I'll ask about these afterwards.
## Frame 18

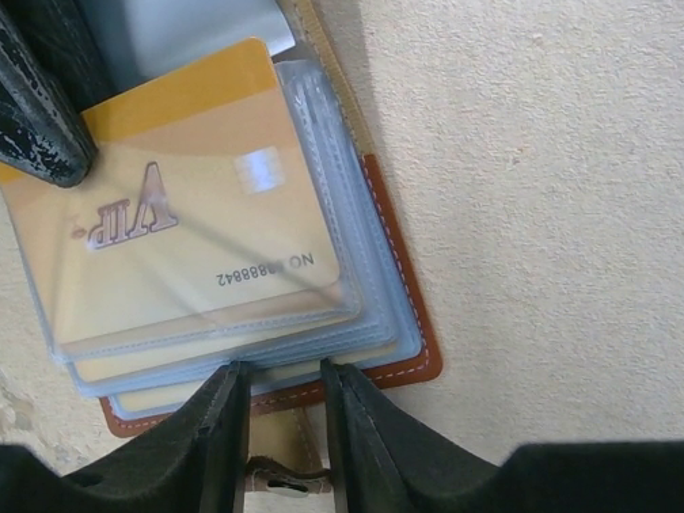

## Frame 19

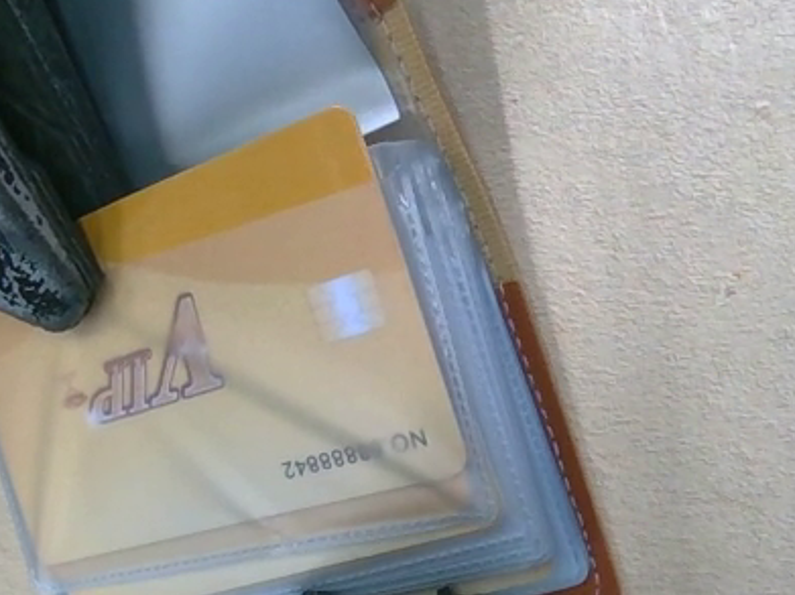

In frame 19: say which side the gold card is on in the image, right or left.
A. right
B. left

B

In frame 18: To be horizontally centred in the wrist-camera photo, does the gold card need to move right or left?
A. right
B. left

A

